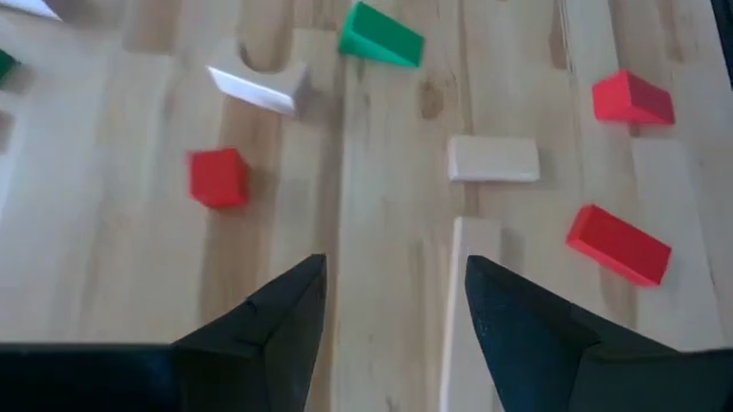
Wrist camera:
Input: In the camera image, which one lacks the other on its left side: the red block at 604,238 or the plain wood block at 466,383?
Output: the plain wood block
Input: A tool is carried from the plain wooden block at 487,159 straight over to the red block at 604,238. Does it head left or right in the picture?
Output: right
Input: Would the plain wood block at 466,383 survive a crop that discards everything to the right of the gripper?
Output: no
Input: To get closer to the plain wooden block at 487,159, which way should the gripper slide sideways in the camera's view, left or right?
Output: right
